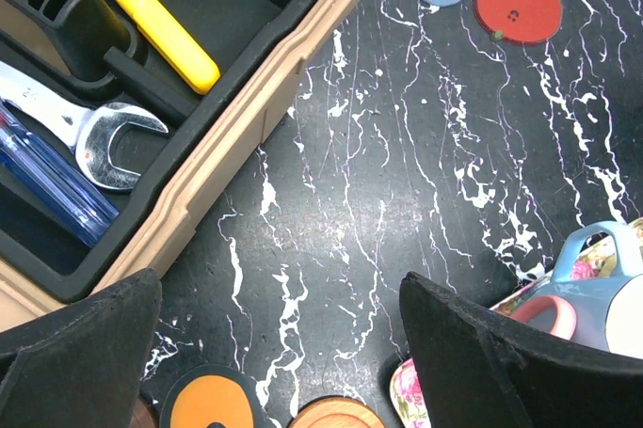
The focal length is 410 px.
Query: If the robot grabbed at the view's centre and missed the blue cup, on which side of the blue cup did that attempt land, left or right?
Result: Left
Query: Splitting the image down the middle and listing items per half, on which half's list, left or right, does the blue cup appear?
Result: Right
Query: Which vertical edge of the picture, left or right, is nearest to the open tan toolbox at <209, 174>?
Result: Left
